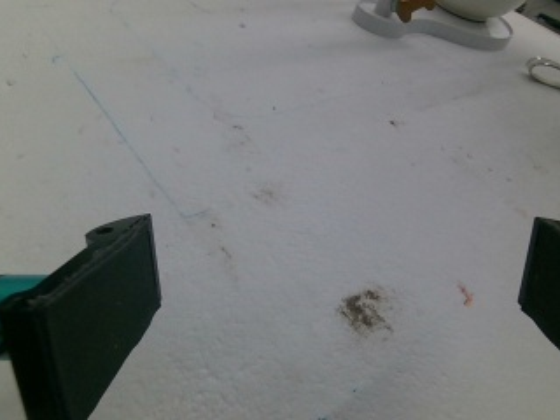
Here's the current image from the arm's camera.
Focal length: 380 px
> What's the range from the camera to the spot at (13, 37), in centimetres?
24.0 centimetres
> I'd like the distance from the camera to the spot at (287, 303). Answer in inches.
6.1 inches
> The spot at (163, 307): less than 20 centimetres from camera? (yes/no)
yes
